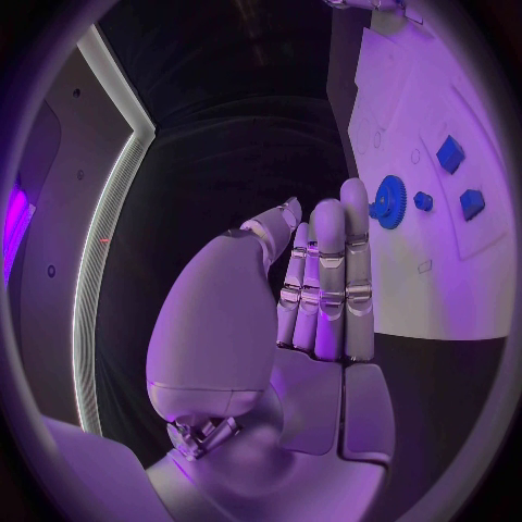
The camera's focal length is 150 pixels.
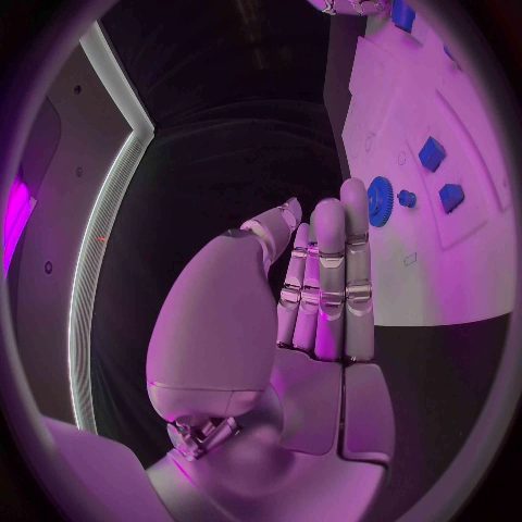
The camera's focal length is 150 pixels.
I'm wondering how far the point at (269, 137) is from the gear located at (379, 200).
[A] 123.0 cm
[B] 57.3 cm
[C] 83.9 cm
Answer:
C
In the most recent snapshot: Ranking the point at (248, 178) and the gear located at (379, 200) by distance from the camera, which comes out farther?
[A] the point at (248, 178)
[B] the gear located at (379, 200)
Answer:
A
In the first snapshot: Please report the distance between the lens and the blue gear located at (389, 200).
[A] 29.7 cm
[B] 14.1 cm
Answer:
B
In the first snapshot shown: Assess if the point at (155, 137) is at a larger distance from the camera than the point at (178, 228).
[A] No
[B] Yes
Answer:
B
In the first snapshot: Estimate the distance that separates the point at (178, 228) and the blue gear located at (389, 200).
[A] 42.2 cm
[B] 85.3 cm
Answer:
B
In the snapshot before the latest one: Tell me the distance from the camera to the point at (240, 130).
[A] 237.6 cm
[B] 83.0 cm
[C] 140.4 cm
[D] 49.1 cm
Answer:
B
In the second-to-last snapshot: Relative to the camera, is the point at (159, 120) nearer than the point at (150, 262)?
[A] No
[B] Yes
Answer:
A
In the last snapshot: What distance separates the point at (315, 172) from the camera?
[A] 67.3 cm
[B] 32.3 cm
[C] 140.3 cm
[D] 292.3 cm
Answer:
A
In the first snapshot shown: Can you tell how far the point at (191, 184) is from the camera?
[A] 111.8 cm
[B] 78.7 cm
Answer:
B
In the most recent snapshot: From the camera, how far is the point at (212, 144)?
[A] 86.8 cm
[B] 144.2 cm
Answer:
A
